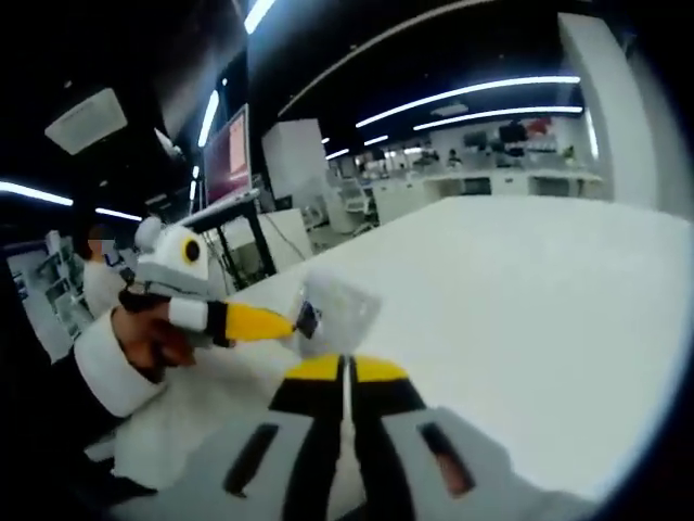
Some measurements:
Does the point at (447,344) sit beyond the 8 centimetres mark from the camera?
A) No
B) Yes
B) Yes
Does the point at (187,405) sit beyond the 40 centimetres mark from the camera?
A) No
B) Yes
A) No
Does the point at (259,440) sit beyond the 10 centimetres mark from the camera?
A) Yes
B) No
B) No
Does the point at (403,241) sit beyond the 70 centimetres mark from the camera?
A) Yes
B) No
B) No
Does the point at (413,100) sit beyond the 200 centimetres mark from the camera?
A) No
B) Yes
B) Yes
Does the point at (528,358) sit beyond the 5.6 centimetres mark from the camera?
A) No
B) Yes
B) Yes
